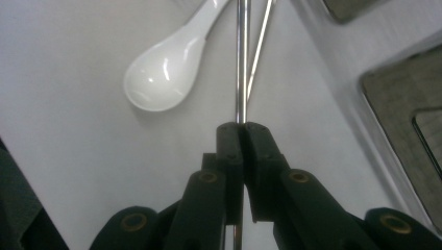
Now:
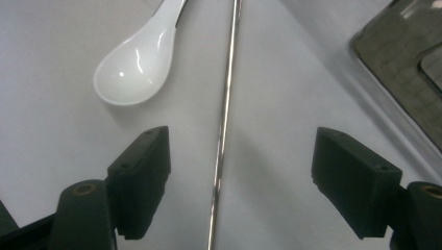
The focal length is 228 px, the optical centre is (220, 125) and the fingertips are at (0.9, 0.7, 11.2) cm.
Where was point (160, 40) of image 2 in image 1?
[188, 49]
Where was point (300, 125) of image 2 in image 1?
[302, 146]
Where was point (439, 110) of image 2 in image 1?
[419, 154]
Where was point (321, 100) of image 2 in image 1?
[324, 127]
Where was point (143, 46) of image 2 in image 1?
[172, 53]
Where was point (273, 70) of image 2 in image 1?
[287, 92]
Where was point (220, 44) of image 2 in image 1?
[243, 61]
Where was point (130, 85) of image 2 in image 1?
[158, 92]
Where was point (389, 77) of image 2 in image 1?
[386, 117]
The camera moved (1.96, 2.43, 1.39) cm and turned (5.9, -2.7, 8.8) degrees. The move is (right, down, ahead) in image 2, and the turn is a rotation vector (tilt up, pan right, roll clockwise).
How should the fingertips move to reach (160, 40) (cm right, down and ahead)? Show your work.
Match in image 1: (188, 49)
Lens distortion: small
Corrected for the turn = (188, 49) rotated by (-5.9, 2.7, -8.8) degrees = (190, 79)
Disparity in y = 79 - 40 = 39 px
Pixels from centre = 79 - 125 = -46 px
Depth = (focal length * move down - pixels from centre * move ahead) / disparity = (228 * 2.43 - (-46) * 1.39) / 39 = (554.04 - (-63.94)) / 39 = 617.98 / 39 = 15.8 cm
Right of the camera = (x - centre x) * depth / focal length = (160 - 220) * 15.8 / 228 = -4.2 cm
Down from the camera = (y - centre y) * depth / focal length = (40 - 125) * 15.8 / 228 = -5.9 cm
From the fingertips = (right, down, depth) - fingertips = (-4.2, -5.9, 15.8) - (0.9, 0.7, 11.2) = (-5.1, -6.6, 4.6) cm
If I closed now, would that point be between the fingertips? no
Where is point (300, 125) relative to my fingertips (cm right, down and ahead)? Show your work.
Match in image 1: (302, 146)
Lens distortion: small
Corrected for the turn = (302, 146) rotated by (-5.9, 2.7, -8.8) degrees = (320, 156)
Disparity in y = 156 - 125 = 31 px
Pixels from centre = 156 - 125 = 31 px
Depth = (focal length * move down - pixels from centre * move ahead) / disparity = (228 * 2.43 - 31 * 1.39) / 31 = (554.04 - 43.09) / 31 = 510.95 / 31 = 16.5 cm
Right of the camera = (x - centre x) * depth / focal length = (300 - 220) * 16.5 / 228 = 5.8 cm
Down from the camera = (y - centre y) * depth / focal length = (125 - 125) * 16.5 / 228 = 0.0 cm
From the fingertips = (right, down, depth) - fingertips = (5.8, 0.0, 16.5) - (0.9, 0.7, 11.2) = (4.9, -0.7, 5.3) cm
If I closed now, would that point be between the fingertips? no
